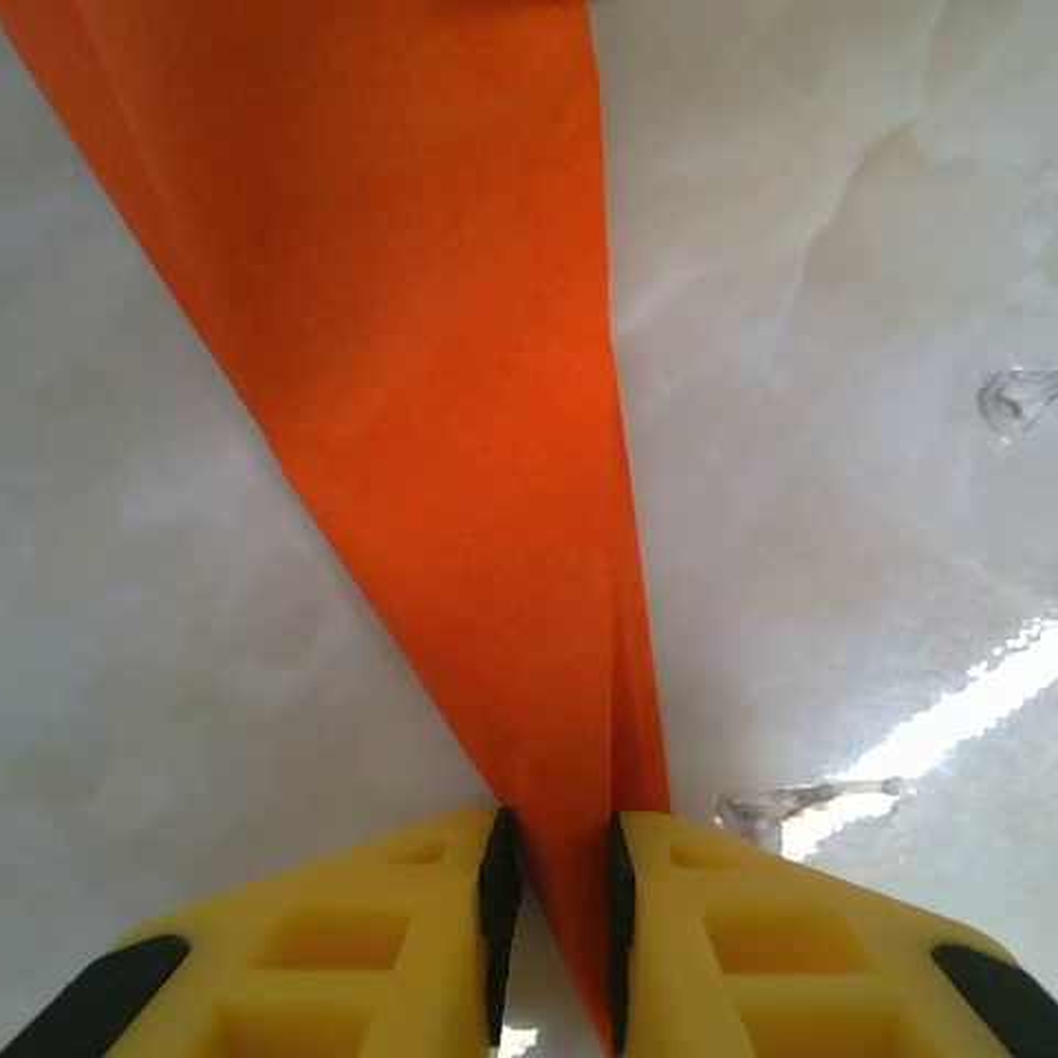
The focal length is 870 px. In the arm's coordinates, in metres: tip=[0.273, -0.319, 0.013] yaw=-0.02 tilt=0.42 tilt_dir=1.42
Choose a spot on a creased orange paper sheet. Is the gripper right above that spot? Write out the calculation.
Creased orange paper sheet: at (360, 186)
Going straight down, the gripper lands at: (557, 852)
Offset right in the picture: about -0.020 m
Offset up in the picture: about 0.069 m
Picture right, in the arm's axes = (cos(yaw), sin(yaw)) = (cos(-0.02), sin(-0.02)) = (1.000, -0.020)
Picture up, in the arm's axes = (-sin(yaw), cos(yaw)) = (0.020, 1.000)
Move = offset right * picture right + offset up * picture up = -0.020 * (1.000, -0.020) + 0.069 * (0.020, 1.000) = (-0.019, 0.069) m
Target = tip + move = (0.273, -0.319) + (-0.019, 0.069) = (0.254, -0.250) m
Distance to move = sqrt((-0.019)^2 + 0.069^2) = 0.072 m
Lined up (within 0.02 m)? 0.072 >= 0.02, so no
